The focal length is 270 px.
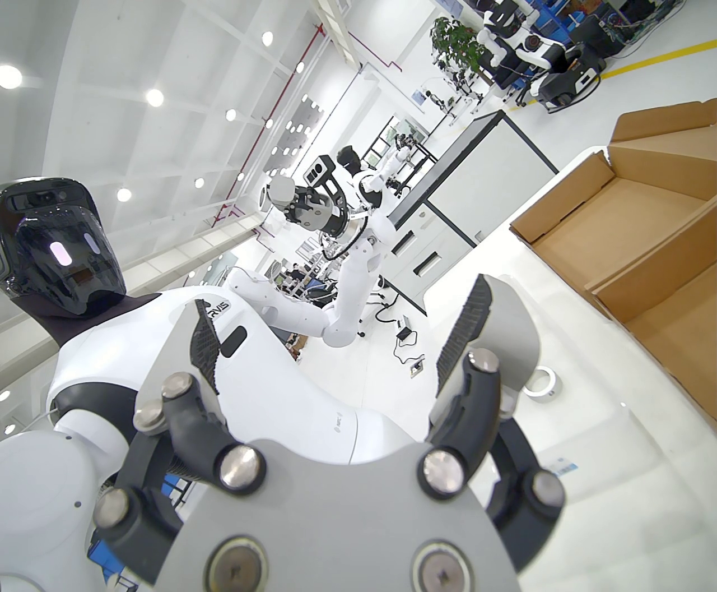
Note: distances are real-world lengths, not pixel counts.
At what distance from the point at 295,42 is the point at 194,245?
4308 millimetres

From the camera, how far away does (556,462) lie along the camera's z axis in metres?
0.293

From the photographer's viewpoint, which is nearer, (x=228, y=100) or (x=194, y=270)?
(x=228, y=100)

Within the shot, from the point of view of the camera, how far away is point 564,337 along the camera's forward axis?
38.9 centimetres

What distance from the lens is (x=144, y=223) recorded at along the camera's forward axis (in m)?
4.475

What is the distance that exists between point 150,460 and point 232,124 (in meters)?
5.845

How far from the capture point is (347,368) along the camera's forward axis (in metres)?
3.078

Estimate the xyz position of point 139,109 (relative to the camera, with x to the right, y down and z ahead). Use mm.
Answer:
(-2600, -2227, 3271)

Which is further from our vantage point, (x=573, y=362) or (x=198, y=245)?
(x=198, y=245)

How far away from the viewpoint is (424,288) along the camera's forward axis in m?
1.145

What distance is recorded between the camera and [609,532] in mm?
213

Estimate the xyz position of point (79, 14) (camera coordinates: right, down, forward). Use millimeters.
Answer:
(-2412, -2482, 2116)

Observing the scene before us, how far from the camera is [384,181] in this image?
186.4cm

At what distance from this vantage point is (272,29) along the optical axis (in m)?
4.029

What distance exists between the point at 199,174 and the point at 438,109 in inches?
181.02

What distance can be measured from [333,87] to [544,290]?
630.5cm
